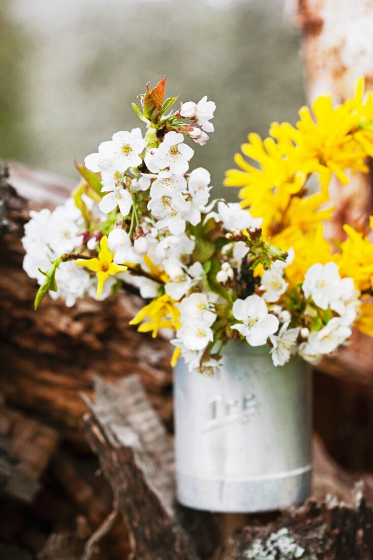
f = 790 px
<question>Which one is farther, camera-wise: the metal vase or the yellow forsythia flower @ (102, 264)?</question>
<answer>the metal vase</answer>
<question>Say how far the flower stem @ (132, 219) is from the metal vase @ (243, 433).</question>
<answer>0.190 metres</answer>
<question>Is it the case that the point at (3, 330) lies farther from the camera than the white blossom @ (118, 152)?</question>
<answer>yes</answer>
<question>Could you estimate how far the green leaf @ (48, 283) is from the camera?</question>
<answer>0.489 metres</answer>
